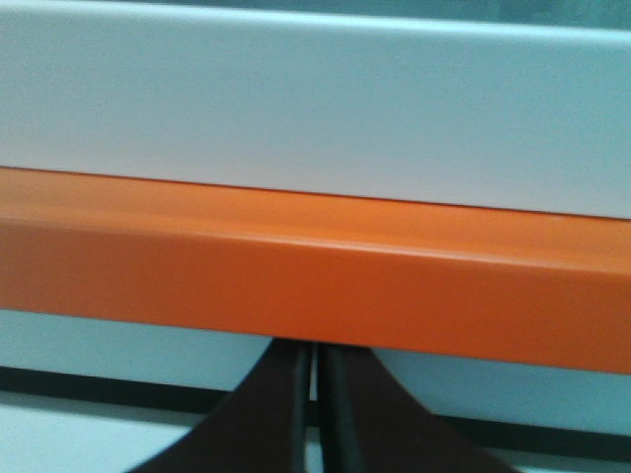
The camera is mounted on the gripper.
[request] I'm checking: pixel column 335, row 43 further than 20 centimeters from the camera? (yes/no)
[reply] No
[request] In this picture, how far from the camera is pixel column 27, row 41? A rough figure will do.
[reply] 4 inches, roughly.
